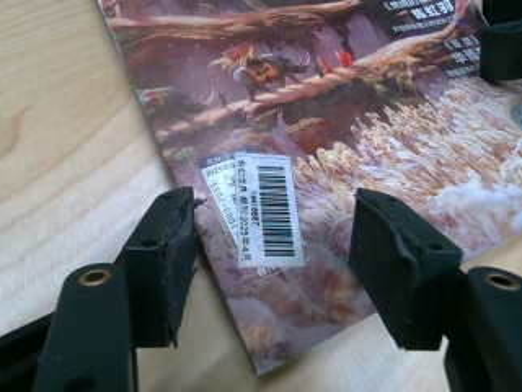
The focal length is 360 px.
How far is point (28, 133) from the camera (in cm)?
11.8
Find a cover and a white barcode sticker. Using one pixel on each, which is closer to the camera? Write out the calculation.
Cover: pixel (336, 85), depth ≈ 13.9 cm
White barcode sticker: pixel (269, 239), depth ≈ 9.5 cm
Compare the depths: 9.5 < 13.9
Closer: white barcode sticker
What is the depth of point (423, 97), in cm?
15.2
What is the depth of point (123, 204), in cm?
11.1
